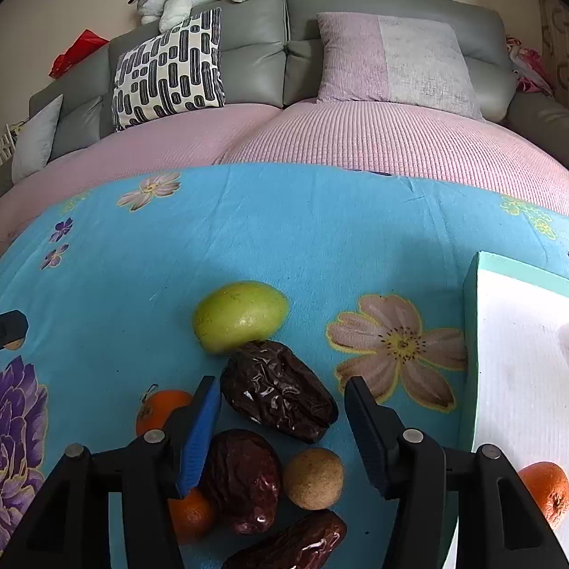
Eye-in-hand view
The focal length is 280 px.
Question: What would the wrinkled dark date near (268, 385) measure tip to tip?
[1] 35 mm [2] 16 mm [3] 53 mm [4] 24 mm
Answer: [3]

